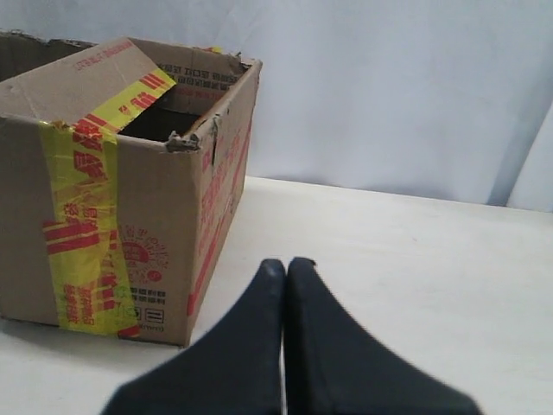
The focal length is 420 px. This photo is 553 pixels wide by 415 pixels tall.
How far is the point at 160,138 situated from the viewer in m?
0.601

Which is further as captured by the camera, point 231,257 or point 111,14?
point 111,14

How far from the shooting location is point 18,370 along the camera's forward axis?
355 mm

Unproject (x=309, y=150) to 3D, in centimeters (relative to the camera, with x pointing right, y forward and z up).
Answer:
(5.5, 67.8, 6.4)

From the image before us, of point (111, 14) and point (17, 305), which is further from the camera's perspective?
point (111, 14)

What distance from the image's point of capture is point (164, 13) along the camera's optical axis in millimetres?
608

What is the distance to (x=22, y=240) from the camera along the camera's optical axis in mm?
346

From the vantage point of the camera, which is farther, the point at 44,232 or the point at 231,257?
the point at 231,257

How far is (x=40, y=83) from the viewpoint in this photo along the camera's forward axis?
1.229ft

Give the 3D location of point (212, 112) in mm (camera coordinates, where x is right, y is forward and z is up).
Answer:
(-52, 355, 65)

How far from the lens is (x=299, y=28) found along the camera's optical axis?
23.54 inches

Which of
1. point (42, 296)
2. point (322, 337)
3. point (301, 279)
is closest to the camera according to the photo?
point (322, 337)

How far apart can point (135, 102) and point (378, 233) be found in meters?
0.353

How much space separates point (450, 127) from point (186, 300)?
1.563ft

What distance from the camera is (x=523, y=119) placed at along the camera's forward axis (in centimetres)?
62.9

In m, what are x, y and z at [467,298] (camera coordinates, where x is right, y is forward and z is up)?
(0.217, 0.484, -0.121)

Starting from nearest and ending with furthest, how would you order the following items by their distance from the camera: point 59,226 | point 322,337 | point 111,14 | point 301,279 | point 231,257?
point 322,337
point 301,279
point 59,226
point 231,257
point 111,14

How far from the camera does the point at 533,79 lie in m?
0.602

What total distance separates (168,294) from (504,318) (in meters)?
0.352

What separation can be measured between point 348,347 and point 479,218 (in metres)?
0.645

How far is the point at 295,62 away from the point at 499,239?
0.380m

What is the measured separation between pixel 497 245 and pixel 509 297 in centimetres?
11.2

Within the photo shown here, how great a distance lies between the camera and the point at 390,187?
695 mm
